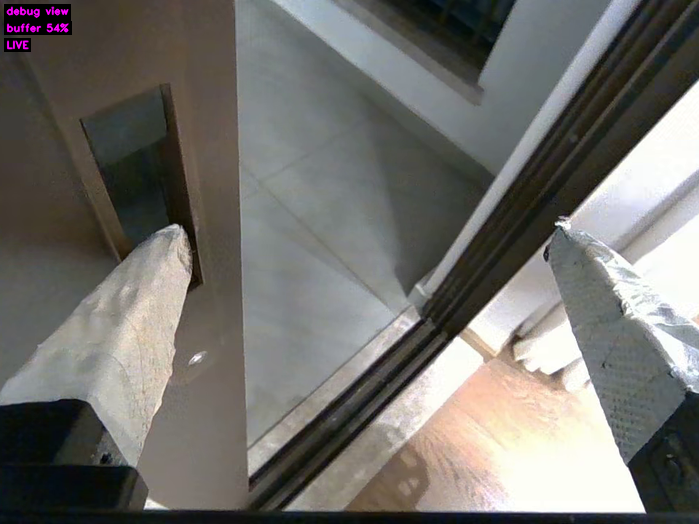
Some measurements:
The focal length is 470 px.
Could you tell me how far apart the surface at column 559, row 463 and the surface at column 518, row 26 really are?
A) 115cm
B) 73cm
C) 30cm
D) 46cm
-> A
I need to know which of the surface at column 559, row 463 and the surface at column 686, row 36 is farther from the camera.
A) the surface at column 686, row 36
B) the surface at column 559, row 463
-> B
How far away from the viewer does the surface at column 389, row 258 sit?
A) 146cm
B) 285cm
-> A
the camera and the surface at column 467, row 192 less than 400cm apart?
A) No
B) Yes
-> B
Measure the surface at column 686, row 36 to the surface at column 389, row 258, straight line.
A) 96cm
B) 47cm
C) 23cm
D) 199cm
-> A
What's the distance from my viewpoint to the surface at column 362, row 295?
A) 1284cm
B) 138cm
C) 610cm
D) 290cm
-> B
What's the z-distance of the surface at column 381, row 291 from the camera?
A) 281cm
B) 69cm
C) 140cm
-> C
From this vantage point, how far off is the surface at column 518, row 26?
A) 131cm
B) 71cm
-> A
